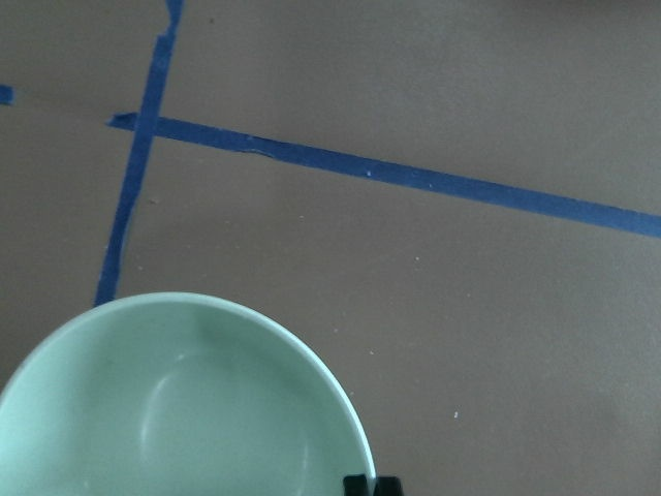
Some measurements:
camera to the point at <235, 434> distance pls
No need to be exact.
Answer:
20 centimeters
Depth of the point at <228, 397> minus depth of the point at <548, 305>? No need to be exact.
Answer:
-4 centimeters
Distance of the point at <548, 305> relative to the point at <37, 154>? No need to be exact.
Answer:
29 centimeters
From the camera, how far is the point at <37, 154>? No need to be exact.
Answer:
27 centimeters
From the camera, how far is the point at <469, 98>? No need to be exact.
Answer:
25 centimeters
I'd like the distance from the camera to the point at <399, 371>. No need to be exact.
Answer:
24 centimeters
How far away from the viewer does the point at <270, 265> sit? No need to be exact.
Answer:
25 centimeters
